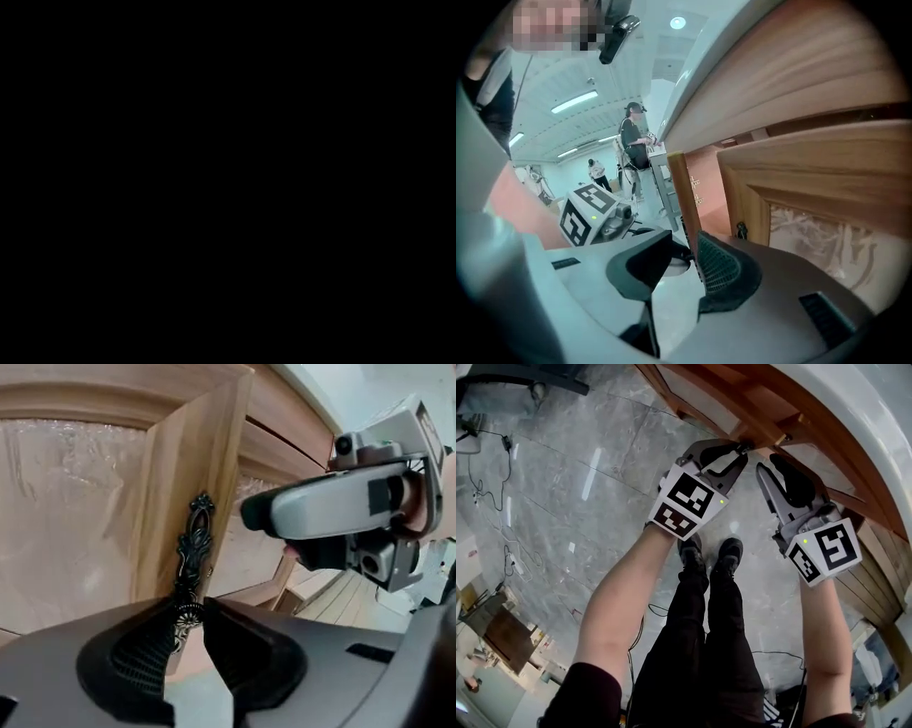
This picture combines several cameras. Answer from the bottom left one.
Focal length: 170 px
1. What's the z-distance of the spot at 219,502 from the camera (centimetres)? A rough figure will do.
Around 16 centimetres.
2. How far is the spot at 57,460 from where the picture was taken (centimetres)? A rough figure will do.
Roughly 6 centimetres from the viewpoint.
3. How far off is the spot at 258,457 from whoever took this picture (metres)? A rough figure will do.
It's 0.17 metres away.
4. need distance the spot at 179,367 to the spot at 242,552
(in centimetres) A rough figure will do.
That's roughly 22 centimetres.
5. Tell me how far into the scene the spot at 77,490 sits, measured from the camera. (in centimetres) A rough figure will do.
About 7 centimetres.
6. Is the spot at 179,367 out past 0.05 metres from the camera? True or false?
True
